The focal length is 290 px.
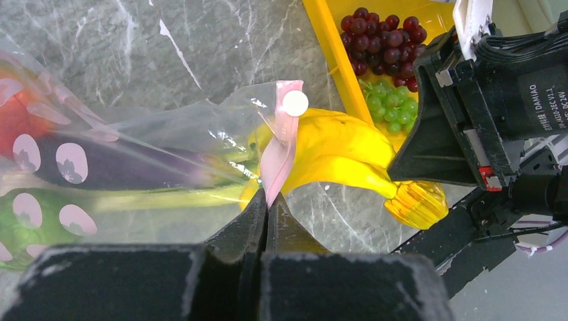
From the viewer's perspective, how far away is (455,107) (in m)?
0.178

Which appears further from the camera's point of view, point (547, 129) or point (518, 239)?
point (518, 239)

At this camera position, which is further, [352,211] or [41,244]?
[352,211]

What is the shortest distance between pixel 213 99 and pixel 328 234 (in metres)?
0.239

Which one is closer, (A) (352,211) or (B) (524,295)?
(A) (352,211)

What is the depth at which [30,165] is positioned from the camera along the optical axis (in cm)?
30.8

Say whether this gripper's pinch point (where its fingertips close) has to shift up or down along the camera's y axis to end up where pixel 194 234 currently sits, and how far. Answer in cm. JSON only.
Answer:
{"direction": "down", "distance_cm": 7.3}

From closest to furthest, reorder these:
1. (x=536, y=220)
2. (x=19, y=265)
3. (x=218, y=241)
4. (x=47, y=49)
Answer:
(x=218, y=241), (x=19, y=265), (x=47, y=49), (x=536, y=220)

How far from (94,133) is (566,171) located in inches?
23.84

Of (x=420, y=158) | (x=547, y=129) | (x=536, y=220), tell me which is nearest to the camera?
(x=547, y=129)

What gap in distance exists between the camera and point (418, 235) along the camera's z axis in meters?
0.436

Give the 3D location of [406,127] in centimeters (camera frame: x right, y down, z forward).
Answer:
(17.1, -4.9, 40.0)

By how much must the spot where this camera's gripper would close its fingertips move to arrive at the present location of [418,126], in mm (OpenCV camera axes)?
(106, -44, 62)

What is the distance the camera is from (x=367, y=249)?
416mm

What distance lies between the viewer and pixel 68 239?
325 mm

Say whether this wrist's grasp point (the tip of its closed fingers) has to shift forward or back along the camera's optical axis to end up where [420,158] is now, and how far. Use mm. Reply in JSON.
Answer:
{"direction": "forward", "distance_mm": 82}

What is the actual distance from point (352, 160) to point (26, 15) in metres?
0.399

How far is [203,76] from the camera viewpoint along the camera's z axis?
372mm

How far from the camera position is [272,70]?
0.394 m

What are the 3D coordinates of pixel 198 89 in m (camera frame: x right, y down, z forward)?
(-0.109, -0.093, 0.370)

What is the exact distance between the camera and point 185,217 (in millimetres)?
359

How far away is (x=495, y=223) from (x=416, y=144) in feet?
1.148

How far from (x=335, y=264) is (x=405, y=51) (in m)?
0.414

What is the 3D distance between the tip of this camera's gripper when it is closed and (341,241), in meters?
0.288

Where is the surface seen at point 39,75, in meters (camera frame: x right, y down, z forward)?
(-0.273, -0.097, 0.320)

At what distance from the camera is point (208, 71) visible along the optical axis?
0.374 metres

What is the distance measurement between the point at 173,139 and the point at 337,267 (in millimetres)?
348
